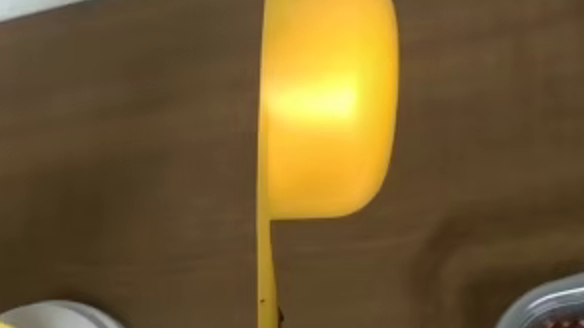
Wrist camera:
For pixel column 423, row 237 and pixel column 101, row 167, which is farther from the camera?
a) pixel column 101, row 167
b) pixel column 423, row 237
a)
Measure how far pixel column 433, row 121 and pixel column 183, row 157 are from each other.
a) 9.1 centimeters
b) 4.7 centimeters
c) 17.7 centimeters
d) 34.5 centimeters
c)
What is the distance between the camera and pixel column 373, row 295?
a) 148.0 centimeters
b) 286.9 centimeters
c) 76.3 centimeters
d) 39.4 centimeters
d)
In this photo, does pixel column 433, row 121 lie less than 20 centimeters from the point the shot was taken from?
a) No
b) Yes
a)
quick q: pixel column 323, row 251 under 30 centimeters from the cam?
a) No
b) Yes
a)
